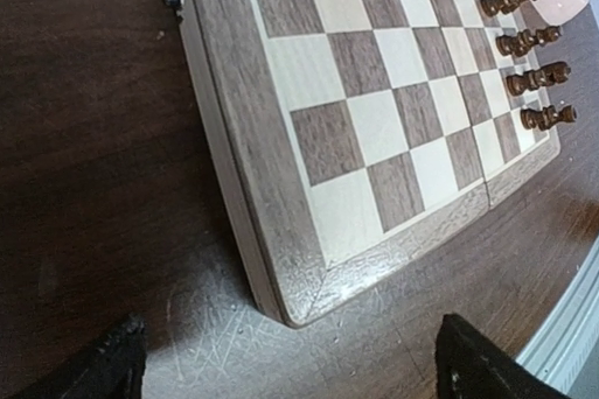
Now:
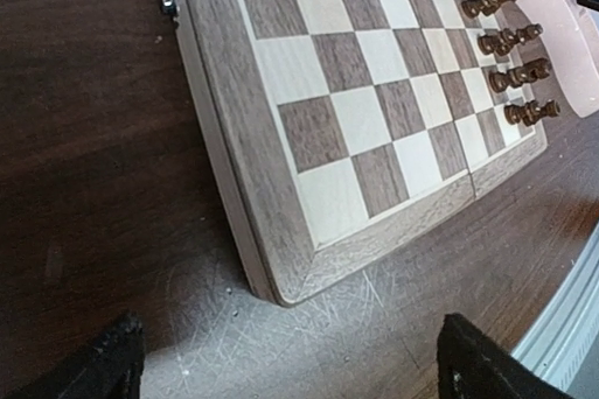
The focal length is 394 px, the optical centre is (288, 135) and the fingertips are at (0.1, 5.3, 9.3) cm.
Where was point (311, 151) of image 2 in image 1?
[325, 161]
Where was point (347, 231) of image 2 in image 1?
[360, 247]
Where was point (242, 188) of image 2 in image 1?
[250, 203]
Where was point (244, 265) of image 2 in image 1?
[250, 282]
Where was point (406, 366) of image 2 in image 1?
[412, 378]
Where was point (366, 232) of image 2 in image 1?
[379, 248]
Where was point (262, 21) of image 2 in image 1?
[274, 17]
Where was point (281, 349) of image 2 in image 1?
[287, 365]
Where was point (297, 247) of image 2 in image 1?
[308, 267]
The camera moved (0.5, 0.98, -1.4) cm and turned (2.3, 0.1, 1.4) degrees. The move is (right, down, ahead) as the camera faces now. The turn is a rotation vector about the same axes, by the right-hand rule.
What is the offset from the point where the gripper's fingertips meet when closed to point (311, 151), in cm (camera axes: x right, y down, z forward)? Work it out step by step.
Same point in image 1: (325, 161)
Lens distortion: small
With the camera's turn undone = (325, 161) rotated by (-2.3, -0.1, -1.4) degrees = (325, 176)
Parallax in y = 176 - 151 = 25 px
Pixels from centre = 176 - 135 = 41 px
Depth = (focal length × move down - pixels from centre × move ahead) / parallax = (394 × 0.98 - 41 × (-1.4)) / 25 = (386.12 - (-57.4)) / 25 = 443.52 / 25 = 17.7 cm
Right of the camera = (x - centre x) × depth / focal length = (311 - 288) × 17.7 / 394 = 1.0 cm
Down from the camera = (y - centre y) × depth / focal length = (151 - 135) × 17.7 / 394 = 0.7 cm
From the fingertips = (right, down, depth) - fingertips = (1.0, 0.7, 17.7) - (0.1, 5.3, 9.3) = (0.9, -4.6, 8.4) cm
Is that point where the fingertips would close? no
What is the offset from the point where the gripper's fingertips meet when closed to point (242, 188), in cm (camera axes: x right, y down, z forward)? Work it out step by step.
Same point in image 1: (250, 203)
Lens distortion: small
With the camera's turn undone = (250, 203) rotated by (-2.3, -0.1, -1.4) degrees = (251, 220)
Parallax in y = 220 - 188 = 32 px
Pixels from centre = 220 - 135 = 85 px
Depth = (focal length × move down - pixels from centre × move ahead) / parallax = (394 × 0.98 - 85 × (-1.4)) / 32 = (386.12 - (-119)) / 32 = 505.12 / 32 = 15.8 cm
Right of the camera = (x - centre x) × depth / focal length = (242 - 288) × 15.8 / 394 = -1.8 cm
Down from the camera = (y - centre y) × depth / focal length = (188 - 135) × 15.8 / 394 = 2.1 cm
From the fingertips = (right, down, depth) - fingertips = (-1.8, 2.1, 15.8) - (0.1, 5.3, 9.3) = (-1.9, -3.2, 6.5) cm
Is that point where the fingertips would close? no
